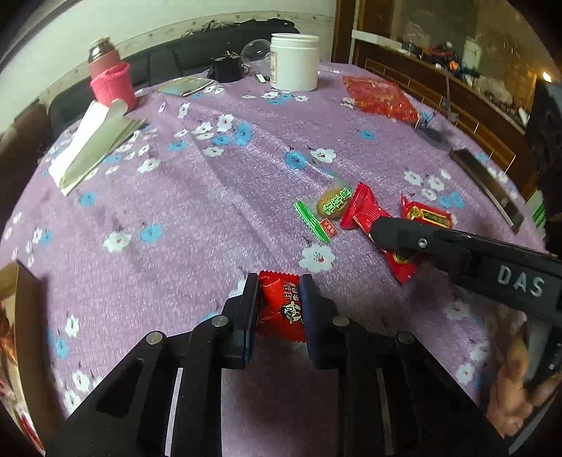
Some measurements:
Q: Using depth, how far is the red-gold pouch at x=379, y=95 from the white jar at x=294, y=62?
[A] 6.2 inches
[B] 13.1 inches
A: A
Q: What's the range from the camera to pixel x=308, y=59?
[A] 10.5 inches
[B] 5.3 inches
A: A
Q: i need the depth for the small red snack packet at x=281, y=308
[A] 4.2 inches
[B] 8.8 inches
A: A
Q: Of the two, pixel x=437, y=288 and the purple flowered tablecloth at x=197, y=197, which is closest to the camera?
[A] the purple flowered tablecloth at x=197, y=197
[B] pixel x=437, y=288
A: B
